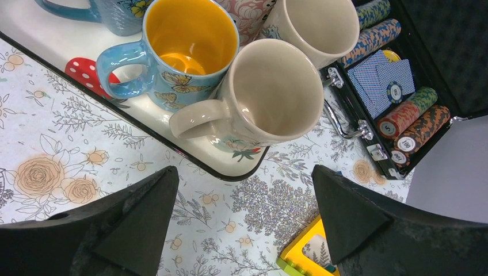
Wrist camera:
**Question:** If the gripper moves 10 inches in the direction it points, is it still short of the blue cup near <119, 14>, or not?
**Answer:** no

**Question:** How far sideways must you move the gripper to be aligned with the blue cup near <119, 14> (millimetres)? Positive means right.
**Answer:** -133

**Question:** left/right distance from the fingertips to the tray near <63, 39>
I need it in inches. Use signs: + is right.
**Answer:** -8.2

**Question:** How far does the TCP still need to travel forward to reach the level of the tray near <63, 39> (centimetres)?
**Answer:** 18.8

